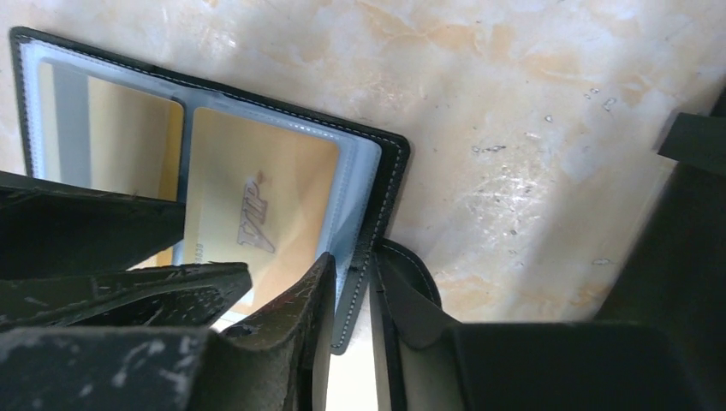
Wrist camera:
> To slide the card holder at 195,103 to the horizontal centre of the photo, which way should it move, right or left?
Right.
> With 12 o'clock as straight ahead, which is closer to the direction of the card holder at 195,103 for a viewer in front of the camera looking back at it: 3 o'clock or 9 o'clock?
3 o'clock.
